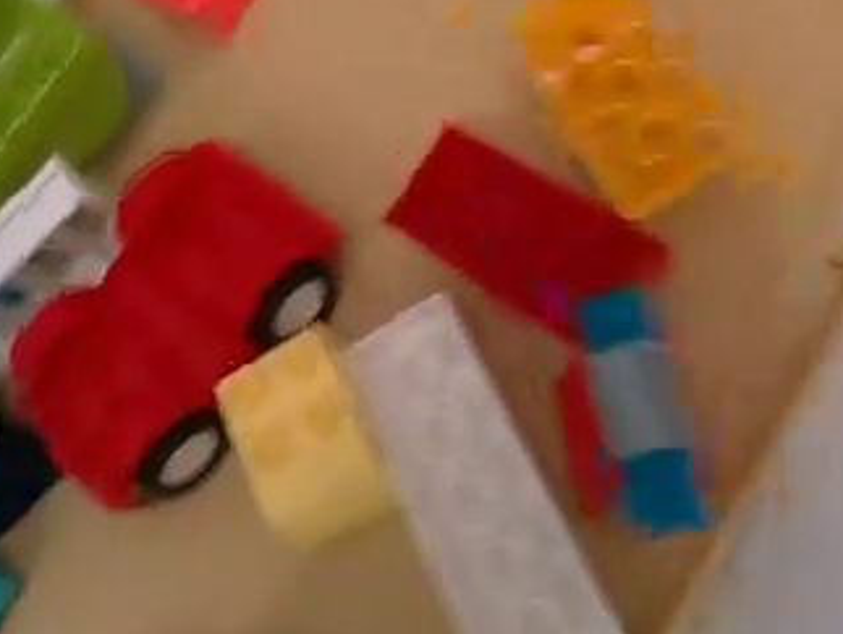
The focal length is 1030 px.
Distance check: which is farther from the gripper's fingertips, the pale yellow block at (302,436) or the red car? Answer: red car
Direction check: does moving the long white block at (490,512) to the red car mean going left or right in the image? Answer: left
To line up with the orange block at (624,95), should the gripper head left or head right? Answer: right
Imagine someone sliding the flat red block at (522,223) over to the red car. Right or left, in the image? Answer: left
Is the gripper's fingertip position past the orange block at (624,95) after moving 10 centimetres forward? Answer: no
In the image, is the orange block at (624,95) up or down from the red car? Answer: up
Moving the gripper 12 centimetres ahead, are its fingertips left short of the flat red block at (522,223)? Answer: yes
Ignoring left and right, is the long white block at (490,512) up or down from the red car in the picture? Answer: down
